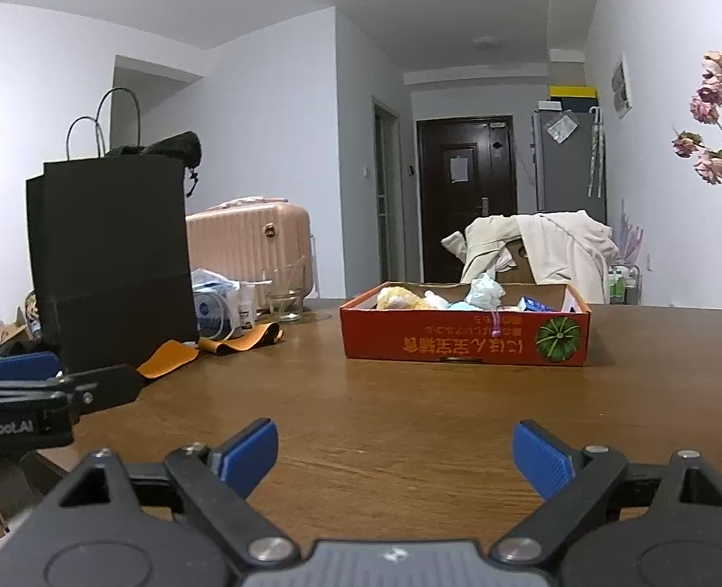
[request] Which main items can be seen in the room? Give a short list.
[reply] Black bag, pink suitcase, open red box, glass, draped chair, door, pink flowers
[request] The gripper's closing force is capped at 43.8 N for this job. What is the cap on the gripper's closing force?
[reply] The closing force is capped at 43.8 N.
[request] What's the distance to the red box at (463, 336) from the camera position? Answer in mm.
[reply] 514
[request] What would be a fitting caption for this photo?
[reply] A robot gripper with blue pads faces a wooden table in a white-walled home.
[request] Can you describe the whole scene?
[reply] A brown wooden table holds an open red box of assorted items, with a black bag, a glass and other things to the left. Behind it are a pink suitcase, a chair draped with pale fabric, a dark door and a grey refrigerator. Black gripper parts with blue pads are in the foreground.
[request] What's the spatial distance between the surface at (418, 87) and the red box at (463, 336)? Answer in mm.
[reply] 4944
